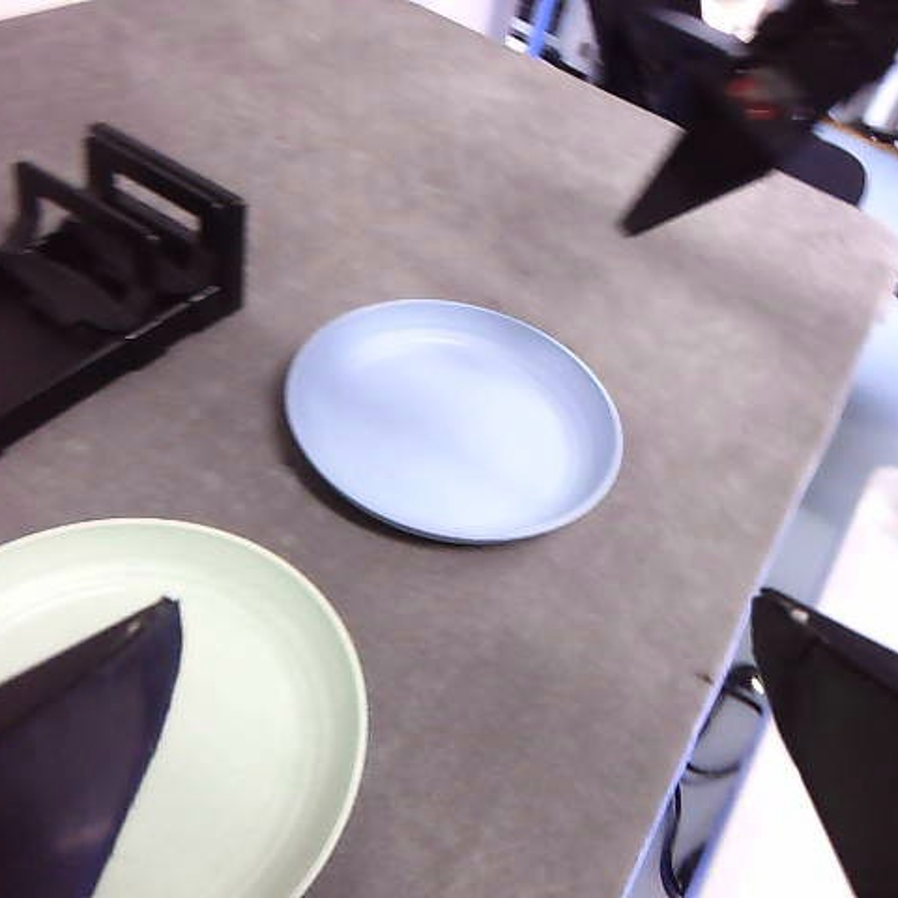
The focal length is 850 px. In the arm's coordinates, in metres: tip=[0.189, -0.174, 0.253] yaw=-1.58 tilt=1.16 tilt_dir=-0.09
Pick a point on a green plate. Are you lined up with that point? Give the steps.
Green plate: pixel (249, 702)
Spot straight below the gripper: below the picture
Offset right in the picture ≈ -0.055 m
Offset up in the picture ≈ 0.112 m
Picture right, in the arm's axes = (cos(yaw), sin(yaw)) = (cos(-1.58), sin(-1.58)) = (-0.009, -1.000)
Picture up, in the arm's axes = (-sin(yaw), cos(yaw)) = (1.000, -0.009)
Move = offset right × picture right + offset up × picture up = -0.055 × (-0.009, -1.000) + 0.112 × (1.000, -0.009) = (0.112, 0.054) m
Target = tip + move = (0.189, -0.174) + (0.112, 0.054) = (0.301, -0.120) m
Length of the move = √(0.112² + 0.054²) = 0.124 m
Lined up (within 0.02 m)? 0.124 ≥ 0.02, so no
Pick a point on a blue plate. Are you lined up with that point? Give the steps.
Blue plate: pixel (455, 418)
Spot straight below the gripper: below the picture
Offset right in the picture ≈ 0.034 m
Offset up in the picture ≈ 0.312 m
Picture right, in the arm's axes = (cos(yaw), sin(yaw)) = (cos(-1.58), sin(-1.58)) = (-0.009, -1.000)
Picture up, in the arm's axes = (-sin(yaw), cos(yaw)) = (1.000, -0.009)
Move = offset right × picture right + offset up × picture up = 0.034 × (-0.009, -1.000) + 0.312 × (1.000, -0.009) = (0.312, -0.037) m
Target = tip + move = (0.189, -0.174) + (0.312, -0.037) = (0.501, -0.211) m
Length of the move = √(0.312² + (-0.037)²) = 0.314 m
Lined up (within 0.02 m)? 0.314 ≥ 0.02, so no
